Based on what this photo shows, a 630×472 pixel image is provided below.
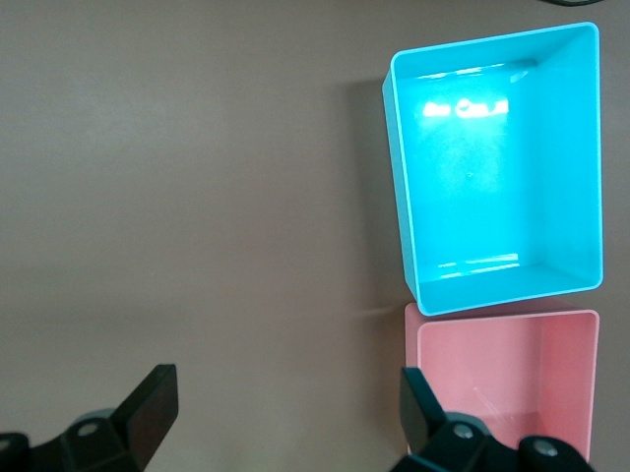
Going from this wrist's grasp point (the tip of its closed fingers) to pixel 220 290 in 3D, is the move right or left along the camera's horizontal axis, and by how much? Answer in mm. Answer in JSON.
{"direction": "left", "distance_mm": 134}

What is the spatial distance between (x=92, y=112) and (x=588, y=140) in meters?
0.64

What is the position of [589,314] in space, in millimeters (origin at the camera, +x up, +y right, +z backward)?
(-102, 360, -500)

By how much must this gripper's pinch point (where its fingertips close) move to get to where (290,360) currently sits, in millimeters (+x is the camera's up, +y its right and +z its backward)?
(-129, -30, -421)

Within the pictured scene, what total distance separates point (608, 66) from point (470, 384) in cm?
50.9

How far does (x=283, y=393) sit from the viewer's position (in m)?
0.59

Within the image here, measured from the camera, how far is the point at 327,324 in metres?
0.58

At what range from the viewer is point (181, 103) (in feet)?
1.71

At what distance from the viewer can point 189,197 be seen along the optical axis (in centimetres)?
54.2

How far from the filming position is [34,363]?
0.57 meters

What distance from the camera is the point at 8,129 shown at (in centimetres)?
51.9

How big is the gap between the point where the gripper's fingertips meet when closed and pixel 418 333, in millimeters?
355

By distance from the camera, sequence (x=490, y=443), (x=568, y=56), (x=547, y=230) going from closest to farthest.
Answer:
(x=490, y=443), (x=568, y=56), (x=547, y=230)

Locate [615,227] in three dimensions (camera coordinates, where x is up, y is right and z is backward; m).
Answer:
(0.015, 0.450, -0.568)

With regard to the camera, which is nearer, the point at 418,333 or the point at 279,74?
the point at 418,333

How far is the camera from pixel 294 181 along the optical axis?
544 mm

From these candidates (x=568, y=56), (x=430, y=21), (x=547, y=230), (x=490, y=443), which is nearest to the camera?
(x=490, y=443)

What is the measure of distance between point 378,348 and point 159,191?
0.40m

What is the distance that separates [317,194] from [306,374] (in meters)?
0.28

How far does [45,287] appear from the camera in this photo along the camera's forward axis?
555mm

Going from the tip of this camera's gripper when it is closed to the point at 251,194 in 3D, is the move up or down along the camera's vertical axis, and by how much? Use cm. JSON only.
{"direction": "up", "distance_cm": 12.2}

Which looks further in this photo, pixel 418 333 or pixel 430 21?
pixel 430 21

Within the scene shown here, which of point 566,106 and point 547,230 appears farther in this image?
point 547,230

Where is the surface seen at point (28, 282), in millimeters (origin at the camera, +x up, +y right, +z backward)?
(-66, -424, -553)

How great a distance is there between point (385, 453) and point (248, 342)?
0.29m

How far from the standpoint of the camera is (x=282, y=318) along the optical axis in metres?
0.57

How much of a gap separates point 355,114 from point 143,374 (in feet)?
1.65
